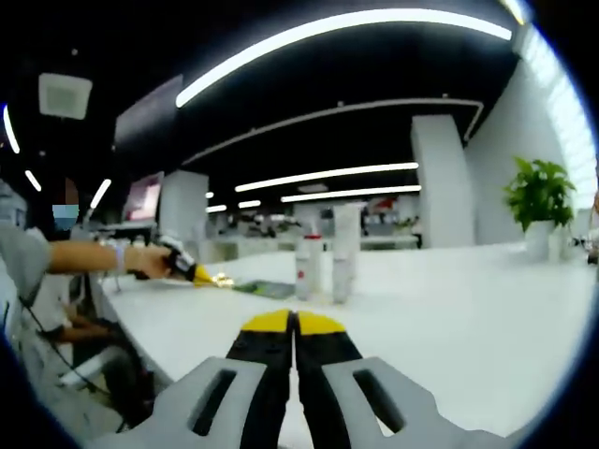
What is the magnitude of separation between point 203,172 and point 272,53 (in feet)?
12.49

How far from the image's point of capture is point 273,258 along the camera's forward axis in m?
1.00

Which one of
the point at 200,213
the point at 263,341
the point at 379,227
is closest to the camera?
the point at 263,341

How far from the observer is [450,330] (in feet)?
0.55

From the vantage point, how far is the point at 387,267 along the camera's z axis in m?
0.62

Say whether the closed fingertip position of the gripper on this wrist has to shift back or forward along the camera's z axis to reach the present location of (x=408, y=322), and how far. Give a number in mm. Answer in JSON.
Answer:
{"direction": "forward", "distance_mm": 97}

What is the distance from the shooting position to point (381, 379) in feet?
0.14

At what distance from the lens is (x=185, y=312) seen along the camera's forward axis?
28.2 centimetres

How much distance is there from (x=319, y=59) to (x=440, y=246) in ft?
9.28

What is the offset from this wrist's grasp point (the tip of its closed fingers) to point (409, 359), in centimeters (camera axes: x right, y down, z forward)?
(10.3, 8.2, 1.4)

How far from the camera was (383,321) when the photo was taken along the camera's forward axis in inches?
9.65

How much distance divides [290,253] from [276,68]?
7.386ft

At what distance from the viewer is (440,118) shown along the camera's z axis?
211.8 cm

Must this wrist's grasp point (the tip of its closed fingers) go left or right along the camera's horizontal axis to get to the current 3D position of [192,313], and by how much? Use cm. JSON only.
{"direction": "left", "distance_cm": 19.0}

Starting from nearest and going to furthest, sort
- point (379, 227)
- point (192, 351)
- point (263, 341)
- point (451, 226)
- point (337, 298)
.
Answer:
1. point (263, 341)
2. point (192, 351)
3. point (337, 298)
4. point (451, 226)
5. point (379, 227)

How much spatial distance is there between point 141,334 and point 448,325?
1.369 ft

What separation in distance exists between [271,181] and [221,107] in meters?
2.63

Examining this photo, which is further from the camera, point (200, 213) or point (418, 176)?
point (200, 213)

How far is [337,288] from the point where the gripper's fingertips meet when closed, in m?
0.23

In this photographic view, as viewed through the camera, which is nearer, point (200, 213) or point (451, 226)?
point (451, 226)

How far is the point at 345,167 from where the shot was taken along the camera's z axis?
4724mm

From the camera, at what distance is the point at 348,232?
1.316 feet

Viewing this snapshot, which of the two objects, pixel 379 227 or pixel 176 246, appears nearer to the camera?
pixel 176 246

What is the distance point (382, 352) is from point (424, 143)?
3.04 m

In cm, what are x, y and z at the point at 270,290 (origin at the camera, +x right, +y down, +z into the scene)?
(-6.0, 15.1, 43.5)

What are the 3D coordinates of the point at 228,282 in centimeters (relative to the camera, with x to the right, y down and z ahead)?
(-17.4, 15.2, 48.0)

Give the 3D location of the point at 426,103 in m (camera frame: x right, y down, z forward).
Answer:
(1.868, -1.737, 2.004)
